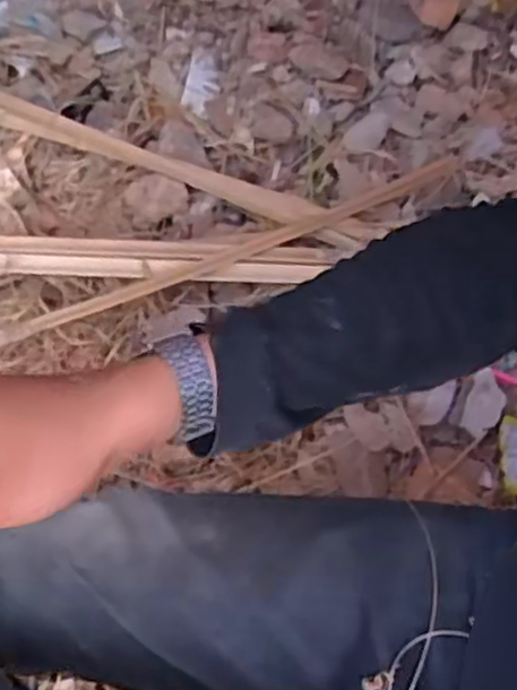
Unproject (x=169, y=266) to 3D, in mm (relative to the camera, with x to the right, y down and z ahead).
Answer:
(-104, -92, 939)

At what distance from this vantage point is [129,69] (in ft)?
3.735

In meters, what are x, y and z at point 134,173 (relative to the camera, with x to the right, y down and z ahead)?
(-0.155, -0.216, 1.010)

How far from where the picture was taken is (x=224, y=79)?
3.598ft

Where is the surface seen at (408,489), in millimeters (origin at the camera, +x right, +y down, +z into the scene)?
(158, 151, 825)

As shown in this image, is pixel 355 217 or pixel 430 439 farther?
pixel 355 217

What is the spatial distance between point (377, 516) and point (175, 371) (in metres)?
0.249

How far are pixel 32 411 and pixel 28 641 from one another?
12.92 inches

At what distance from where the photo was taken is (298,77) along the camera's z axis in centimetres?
109.4

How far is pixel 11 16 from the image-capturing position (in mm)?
1139

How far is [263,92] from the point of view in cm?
109.3

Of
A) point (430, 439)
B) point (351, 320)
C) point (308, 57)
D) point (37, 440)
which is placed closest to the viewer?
point (37, 440)

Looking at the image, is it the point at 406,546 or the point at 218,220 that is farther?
the point at 218,220

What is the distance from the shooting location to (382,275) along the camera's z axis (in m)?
0.417

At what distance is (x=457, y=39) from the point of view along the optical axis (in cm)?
113.4

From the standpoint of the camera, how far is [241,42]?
1.116 metres

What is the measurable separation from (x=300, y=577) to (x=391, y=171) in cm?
63.7

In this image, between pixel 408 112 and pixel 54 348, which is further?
pixel 408 112

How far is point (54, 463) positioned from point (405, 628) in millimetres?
267

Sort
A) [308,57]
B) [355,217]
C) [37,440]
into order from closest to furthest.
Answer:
[37,440], [355,217], [308,57]

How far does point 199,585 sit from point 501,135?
75.3cm

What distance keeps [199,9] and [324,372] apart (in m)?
0.960

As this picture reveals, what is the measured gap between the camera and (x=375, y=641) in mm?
496
